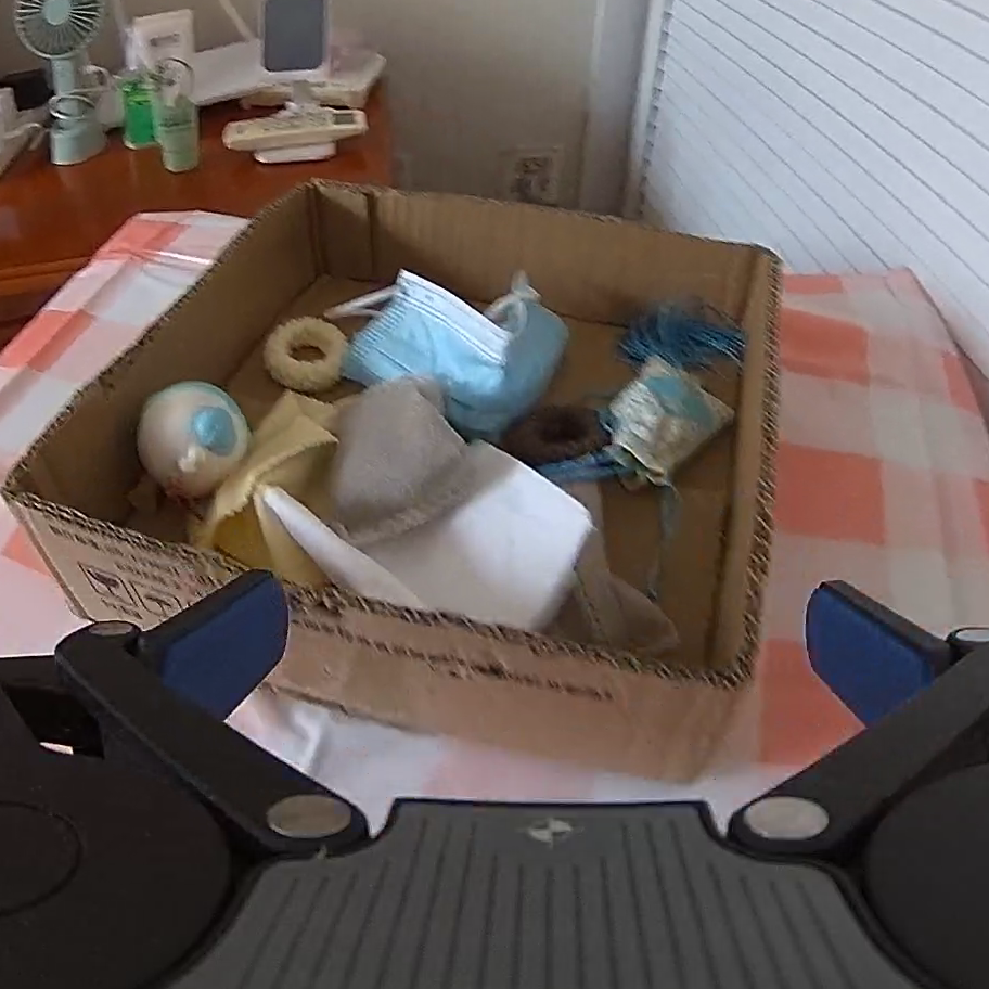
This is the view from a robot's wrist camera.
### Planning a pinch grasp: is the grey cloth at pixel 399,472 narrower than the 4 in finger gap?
yes

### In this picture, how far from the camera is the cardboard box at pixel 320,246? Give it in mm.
438 mm

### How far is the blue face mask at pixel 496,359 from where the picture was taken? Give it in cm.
32.3 cm

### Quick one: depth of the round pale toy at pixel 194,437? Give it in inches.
11.2 in

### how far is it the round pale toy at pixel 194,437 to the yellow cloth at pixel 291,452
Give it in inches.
1.5 in

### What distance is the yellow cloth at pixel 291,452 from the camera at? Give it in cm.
29.8 cm

